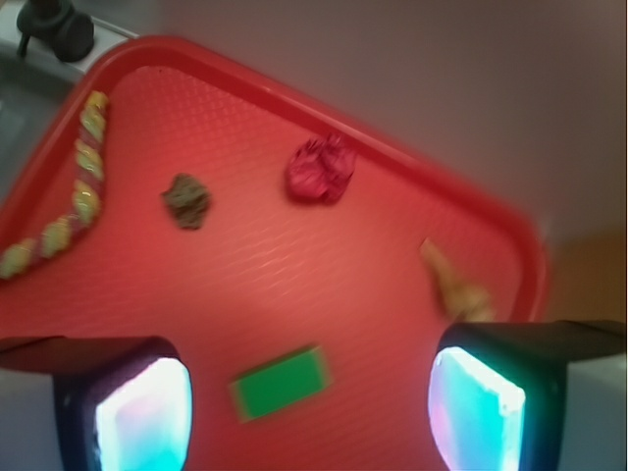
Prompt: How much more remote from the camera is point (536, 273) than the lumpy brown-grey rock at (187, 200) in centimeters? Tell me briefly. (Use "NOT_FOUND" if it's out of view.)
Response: Something like 4.8 centimeters.

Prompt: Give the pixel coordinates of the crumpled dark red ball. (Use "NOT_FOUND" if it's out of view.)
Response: (318, 171)

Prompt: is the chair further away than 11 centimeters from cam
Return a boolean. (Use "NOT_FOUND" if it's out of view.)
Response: NOT_FOUND

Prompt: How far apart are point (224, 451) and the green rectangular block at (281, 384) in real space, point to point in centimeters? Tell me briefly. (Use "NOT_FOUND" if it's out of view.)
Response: Roughly 6.5 centimeters in a straight line.

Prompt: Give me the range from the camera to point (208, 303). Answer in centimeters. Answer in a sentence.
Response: I'd estimate 24.7 centimeters.

